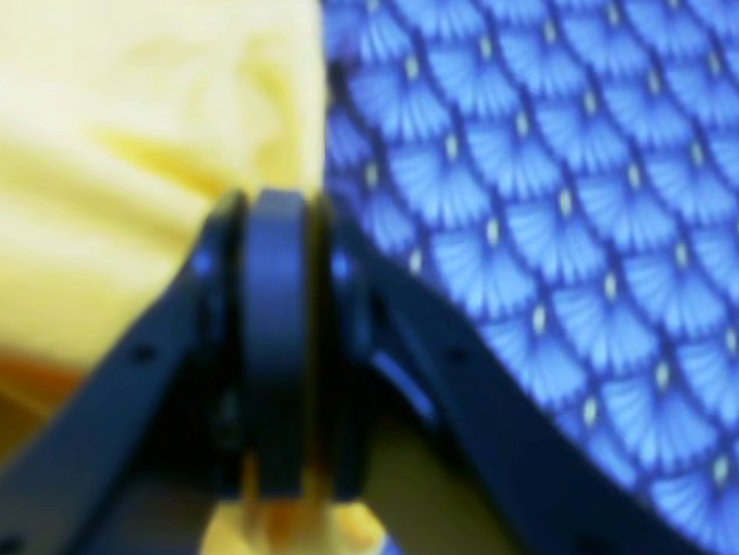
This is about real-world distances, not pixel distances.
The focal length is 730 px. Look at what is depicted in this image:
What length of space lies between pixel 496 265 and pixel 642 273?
4.6 centimetres

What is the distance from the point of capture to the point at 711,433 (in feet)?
0.678

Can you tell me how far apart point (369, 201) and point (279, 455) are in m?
0.115

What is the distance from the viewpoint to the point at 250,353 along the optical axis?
9.0 centimetres

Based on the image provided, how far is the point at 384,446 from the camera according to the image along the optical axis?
0.090 metres

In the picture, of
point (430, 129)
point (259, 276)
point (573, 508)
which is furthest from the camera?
point (430, 129)

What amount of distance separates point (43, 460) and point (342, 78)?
0.538 feet

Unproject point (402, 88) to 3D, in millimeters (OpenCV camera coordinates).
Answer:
(9, -55, 216)

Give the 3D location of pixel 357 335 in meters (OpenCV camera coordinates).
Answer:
(-0.002, 0.007, 0.089)

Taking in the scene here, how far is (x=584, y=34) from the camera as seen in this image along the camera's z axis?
24.5cm

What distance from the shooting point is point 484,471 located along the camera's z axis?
6.7cm

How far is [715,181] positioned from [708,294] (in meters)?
0.040

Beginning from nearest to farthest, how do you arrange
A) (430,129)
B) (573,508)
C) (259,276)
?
(573,508) < (259,276) < (430,129)

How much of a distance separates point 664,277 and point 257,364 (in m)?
0.164

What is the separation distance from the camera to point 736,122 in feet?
0.822

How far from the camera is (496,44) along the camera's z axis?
23.2cm

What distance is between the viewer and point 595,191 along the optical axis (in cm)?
22.5

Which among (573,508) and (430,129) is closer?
(573,508)

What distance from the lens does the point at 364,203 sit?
20.0 cm

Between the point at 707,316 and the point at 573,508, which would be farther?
the point at 707,316

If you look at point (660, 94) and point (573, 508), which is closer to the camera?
point (573, 508)

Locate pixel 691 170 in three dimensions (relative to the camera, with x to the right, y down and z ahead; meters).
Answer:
(0.099, -0.033, 0.238)
